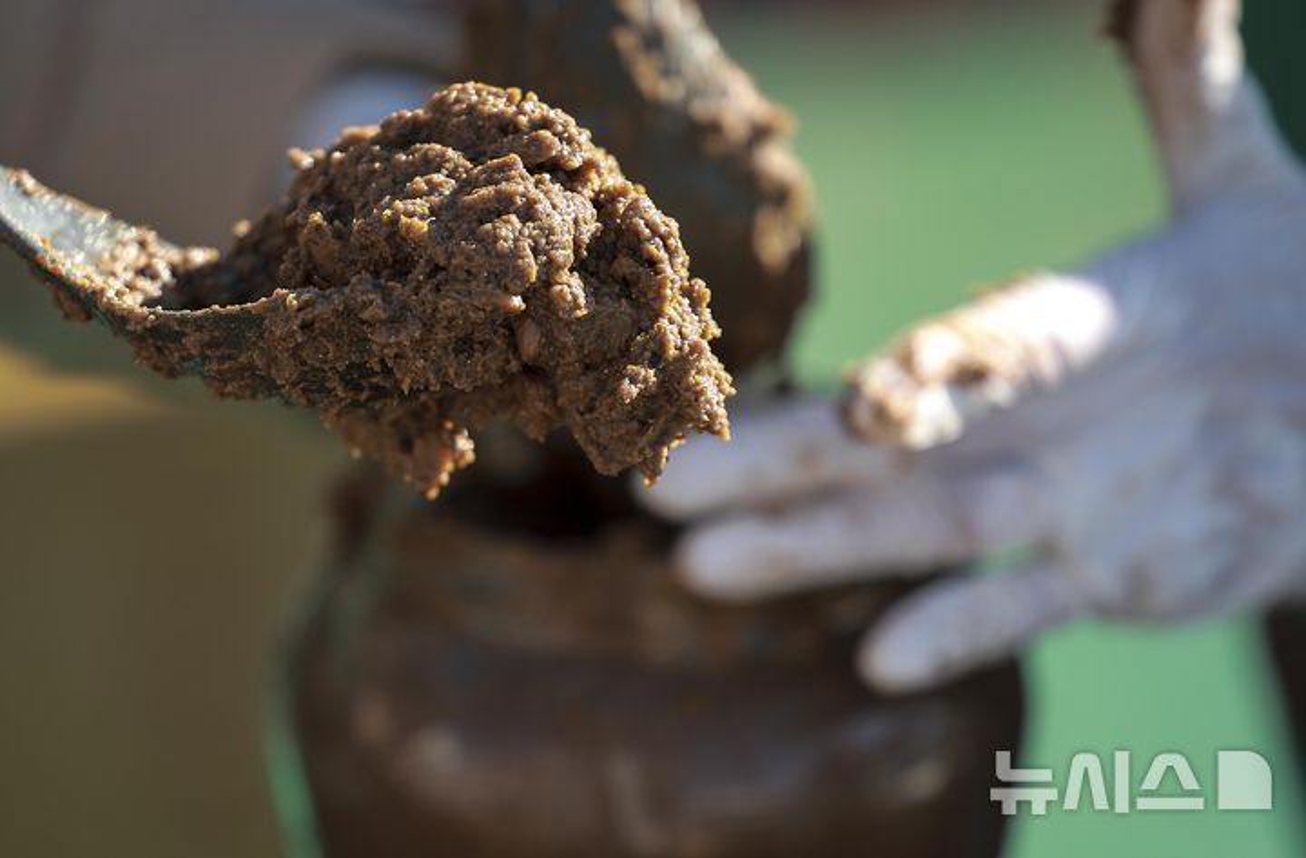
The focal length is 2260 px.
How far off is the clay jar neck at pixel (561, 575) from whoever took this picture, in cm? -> 61.2 cm
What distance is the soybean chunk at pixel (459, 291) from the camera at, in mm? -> 415 mm
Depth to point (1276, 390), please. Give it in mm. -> 666 mm
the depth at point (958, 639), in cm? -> 63.0 cm
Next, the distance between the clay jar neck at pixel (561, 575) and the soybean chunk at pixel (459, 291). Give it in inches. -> 8.2 in
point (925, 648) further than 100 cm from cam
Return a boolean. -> false
